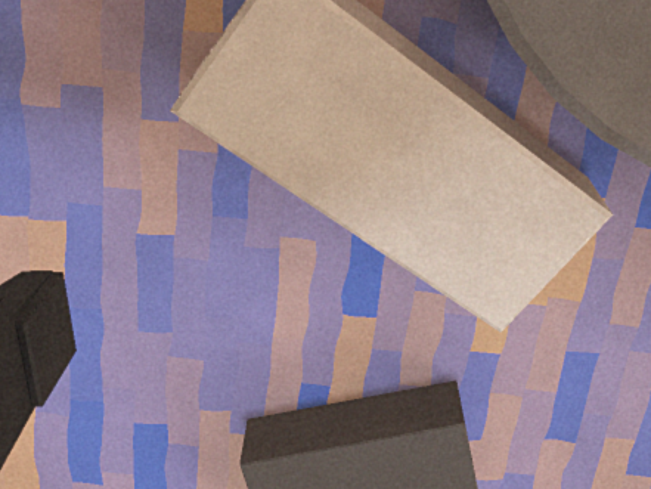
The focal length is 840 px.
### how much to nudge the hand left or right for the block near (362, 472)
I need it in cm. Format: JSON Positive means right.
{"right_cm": -0.7}

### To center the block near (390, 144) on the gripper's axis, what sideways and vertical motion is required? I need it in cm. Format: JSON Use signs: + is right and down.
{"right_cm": 0.0, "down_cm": -0.5}

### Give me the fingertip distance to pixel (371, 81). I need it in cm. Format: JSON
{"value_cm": 6.2}

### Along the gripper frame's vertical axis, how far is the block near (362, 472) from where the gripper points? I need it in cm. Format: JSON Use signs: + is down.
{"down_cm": 8.8}

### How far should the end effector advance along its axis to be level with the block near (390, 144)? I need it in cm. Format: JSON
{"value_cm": 5.9}

